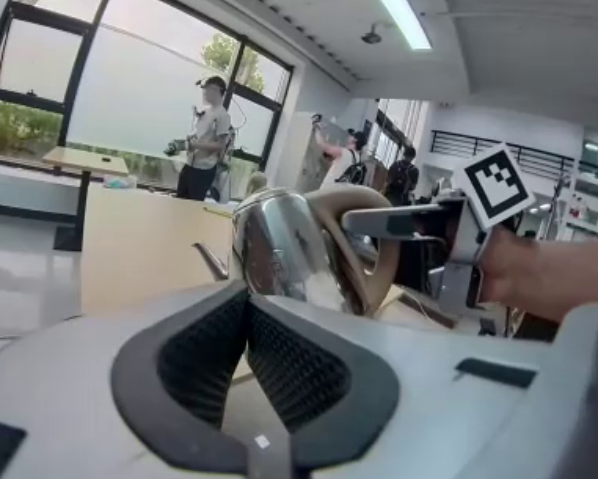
Q1. Give the pixel coordinates of the kettle.
A1. (x=284, y=245)

